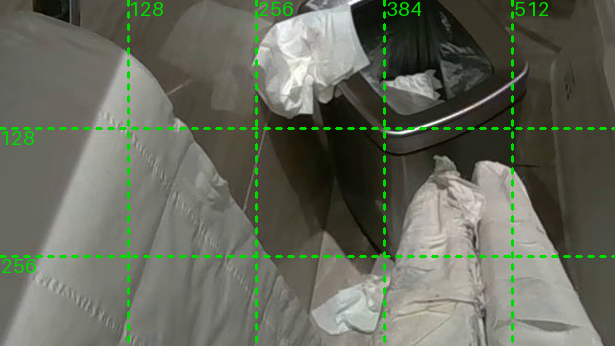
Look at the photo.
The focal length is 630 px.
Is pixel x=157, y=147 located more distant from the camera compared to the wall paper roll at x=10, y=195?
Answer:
Yes.
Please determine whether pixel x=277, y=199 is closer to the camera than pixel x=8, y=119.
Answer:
No.
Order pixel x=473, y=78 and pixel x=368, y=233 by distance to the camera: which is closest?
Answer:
That would be pixel x=473, y=78.
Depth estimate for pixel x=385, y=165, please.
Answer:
About 606 mm.
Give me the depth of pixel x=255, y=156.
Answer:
Depth: 597 mm.
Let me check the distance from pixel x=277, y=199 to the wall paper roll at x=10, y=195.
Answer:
Straight line: 483 mm.
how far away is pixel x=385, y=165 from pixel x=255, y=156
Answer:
Estimated: 121 mm.
